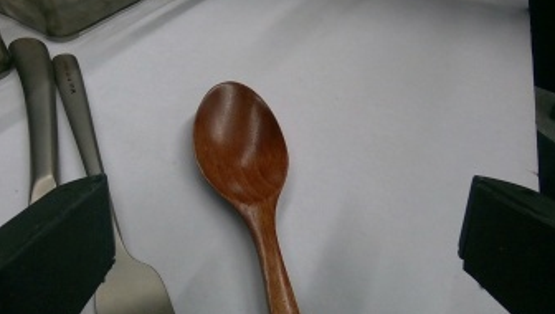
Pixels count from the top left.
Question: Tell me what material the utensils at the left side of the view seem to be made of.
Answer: They seem to be made of metal.

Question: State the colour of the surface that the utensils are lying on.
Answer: The surface is white or light grey.

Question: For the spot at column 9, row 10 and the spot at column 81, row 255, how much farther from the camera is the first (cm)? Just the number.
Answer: 13.0

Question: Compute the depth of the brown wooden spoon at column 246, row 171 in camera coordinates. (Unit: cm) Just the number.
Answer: 15.2

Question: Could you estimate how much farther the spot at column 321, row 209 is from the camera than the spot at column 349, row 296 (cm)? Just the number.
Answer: 2.4

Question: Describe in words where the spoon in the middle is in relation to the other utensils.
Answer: The spoon is to the right of the other utensils, on the same surface.

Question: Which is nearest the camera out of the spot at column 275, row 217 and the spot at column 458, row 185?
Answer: spot at column 275, row 217

